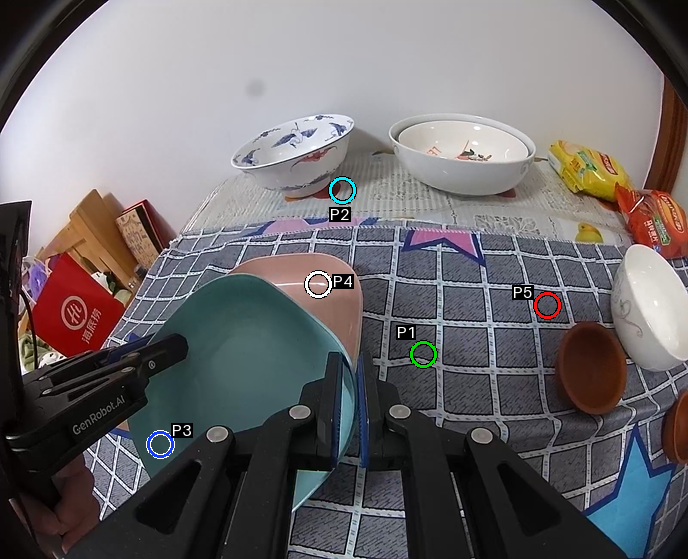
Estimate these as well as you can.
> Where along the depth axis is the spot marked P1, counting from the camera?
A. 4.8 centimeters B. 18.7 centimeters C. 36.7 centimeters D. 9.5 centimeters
B
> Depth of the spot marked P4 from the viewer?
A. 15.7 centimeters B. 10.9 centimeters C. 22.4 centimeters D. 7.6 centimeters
C
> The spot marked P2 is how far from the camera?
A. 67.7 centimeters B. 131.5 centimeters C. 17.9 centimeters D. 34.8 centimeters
D
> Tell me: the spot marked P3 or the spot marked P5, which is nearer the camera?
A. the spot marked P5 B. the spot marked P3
B
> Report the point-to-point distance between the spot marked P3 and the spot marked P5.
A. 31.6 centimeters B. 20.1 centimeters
A
